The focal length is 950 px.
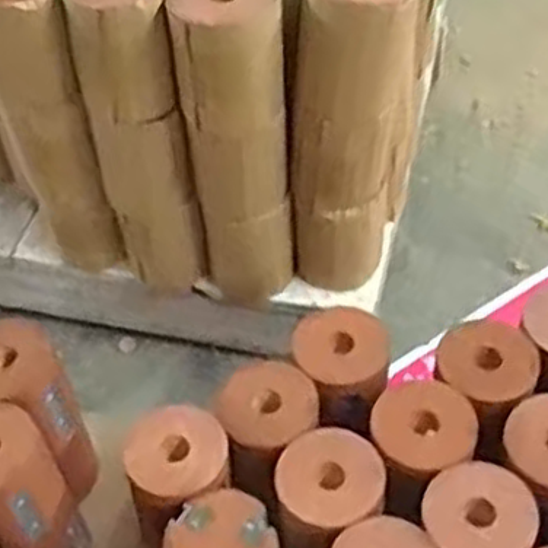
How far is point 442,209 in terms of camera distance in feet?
3.702

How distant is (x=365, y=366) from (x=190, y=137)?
232 mm

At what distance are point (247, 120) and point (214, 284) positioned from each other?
22.6 centimetres

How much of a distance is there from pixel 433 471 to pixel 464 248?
447 millimetres

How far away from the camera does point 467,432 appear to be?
706 mm

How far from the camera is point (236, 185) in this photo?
78.8cm

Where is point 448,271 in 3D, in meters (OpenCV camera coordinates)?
(0.194, -0.002, 1.058)

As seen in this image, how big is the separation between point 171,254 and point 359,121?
241mm

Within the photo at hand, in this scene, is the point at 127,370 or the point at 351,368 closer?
the point at 351,368

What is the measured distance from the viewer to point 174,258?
0.892 metres

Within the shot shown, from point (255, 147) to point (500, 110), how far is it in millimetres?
575

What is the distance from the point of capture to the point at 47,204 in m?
0.872

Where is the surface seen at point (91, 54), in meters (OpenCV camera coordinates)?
(-0.138, -0.165, 0.712)

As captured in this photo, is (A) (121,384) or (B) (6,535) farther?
(A) (121,384)

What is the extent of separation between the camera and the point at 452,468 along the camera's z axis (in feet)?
2.239

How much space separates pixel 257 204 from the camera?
0.811 metres

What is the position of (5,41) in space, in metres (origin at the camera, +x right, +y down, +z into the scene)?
(-0.206, -0.178, 0.725)

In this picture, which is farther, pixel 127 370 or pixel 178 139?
pixel 127 370

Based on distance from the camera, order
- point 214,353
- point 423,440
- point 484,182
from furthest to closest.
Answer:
point 484,182
point 214,353
point 423,440

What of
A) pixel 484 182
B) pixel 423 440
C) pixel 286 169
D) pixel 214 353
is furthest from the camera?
pixel 484 182

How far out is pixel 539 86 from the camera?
1.248 m

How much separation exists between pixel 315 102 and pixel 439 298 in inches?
14.41

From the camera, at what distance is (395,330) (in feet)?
3.320
